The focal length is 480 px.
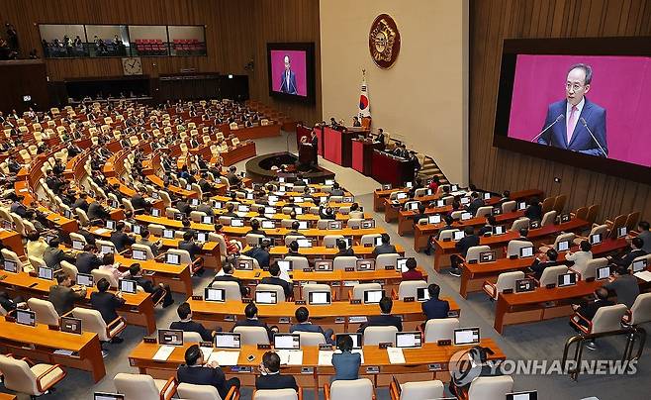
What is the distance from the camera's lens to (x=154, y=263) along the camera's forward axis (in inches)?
423

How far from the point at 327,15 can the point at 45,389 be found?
23.3 m

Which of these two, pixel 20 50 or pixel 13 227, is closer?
pixel 13 227

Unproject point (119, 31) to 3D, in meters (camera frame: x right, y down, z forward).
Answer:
(-14.65, -11.98, 34.38)

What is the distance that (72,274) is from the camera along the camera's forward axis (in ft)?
32.4

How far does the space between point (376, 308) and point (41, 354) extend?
5788mm

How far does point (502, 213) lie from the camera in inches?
571

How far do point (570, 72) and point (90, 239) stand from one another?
45.8 feet

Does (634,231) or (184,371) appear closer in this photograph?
(184,371)

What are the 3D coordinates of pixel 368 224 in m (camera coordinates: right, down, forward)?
(1.20, 0.68, 13.54)

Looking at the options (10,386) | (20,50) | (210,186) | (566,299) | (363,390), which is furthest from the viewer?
(20,50)

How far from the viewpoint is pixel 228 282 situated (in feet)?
30.0

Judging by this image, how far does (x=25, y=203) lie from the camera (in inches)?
590

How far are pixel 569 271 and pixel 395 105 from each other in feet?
45.9

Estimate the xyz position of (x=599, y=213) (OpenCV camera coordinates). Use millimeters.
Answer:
(8137, 397, 14398)

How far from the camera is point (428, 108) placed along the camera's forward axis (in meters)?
20.1

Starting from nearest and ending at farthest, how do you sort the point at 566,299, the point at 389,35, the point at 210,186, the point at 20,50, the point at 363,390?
the point at 363,390, the point at 566,299, the point at 210,186, the point at 389,35, the point at 20,50

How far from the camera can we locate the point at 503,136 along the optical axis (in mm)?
17031

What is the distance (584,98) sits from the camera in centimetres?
1400

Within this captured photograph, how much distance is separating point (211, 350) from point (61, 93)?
1217 inches

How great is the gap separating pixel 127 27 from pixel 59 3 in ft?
13.9

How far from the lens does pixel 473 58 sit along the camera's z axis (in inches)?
718

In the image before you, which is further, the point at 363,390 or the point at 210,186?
the point at 210,186
